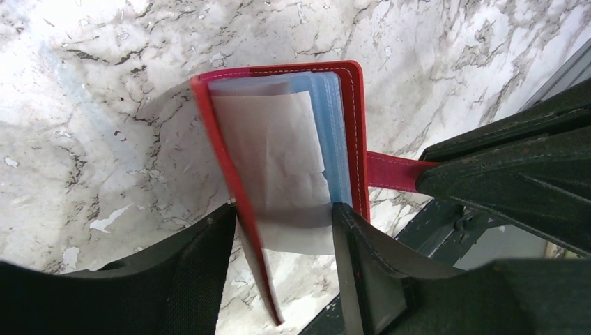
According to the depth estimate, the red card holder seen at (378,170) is fourteen centimetres from the camera.
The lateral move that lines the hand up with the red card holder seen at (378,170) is four centimetres to the right.
